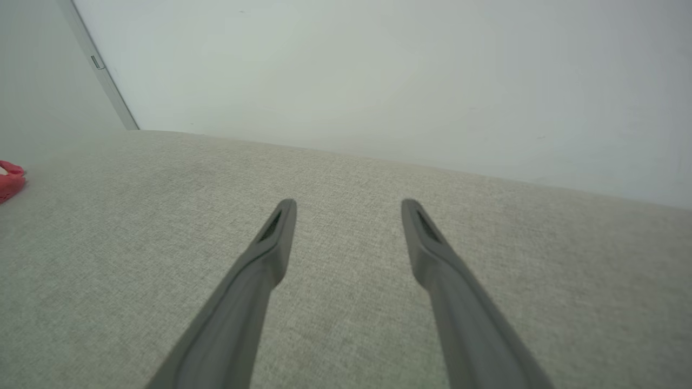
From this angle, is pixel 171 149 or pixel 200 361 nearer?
pixel 200 361

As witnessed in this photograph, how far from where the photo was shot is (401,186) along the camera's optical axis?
24.4cm

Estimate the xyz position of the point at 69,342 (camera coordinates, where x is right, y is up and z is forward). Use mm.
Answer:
(-154, -85, 137)

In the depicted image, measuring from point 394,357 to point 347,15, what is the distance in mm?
429

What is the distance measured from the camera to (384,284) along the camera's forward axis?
0.506 ft

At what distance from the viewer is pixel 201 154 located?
1.103ft

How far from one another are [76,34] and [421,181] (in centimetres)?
94.7

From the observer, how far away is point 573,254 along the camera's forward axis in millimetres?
164

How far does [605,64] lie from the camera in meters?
0.291

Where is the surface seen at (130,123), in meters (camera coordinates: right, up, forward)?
(-0.655, 0.206, 0.788)

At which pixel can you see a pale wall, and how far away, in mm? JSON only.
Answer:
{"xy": [378, 81], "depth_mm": 418}

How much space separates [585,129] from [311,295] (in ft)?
1.332

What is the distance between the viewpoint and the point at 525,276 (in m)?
0.152

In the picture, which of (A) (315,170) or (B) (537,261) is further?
(A) (315,170)

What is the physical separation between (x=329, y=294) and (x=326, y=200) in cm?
9.5

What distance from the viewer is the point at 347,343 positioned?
128 millimetres

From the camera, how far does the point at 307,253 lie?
0.179 metres

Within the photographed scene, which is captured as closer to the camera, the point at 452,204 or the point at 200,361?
the point at 200,361
